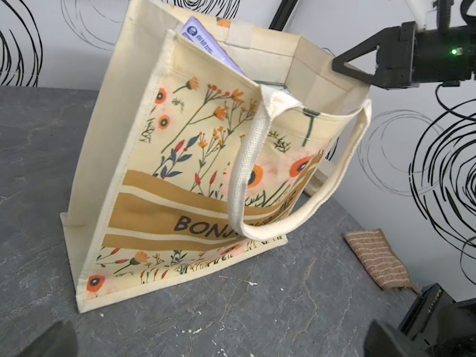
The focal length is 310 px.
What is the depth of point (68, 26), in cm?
62.3
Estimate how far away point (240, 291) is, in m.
0.471
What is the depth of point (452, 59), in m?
0.337
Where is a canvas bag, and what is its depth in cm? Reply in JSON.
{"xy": [196, 136], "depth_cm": 27.4}
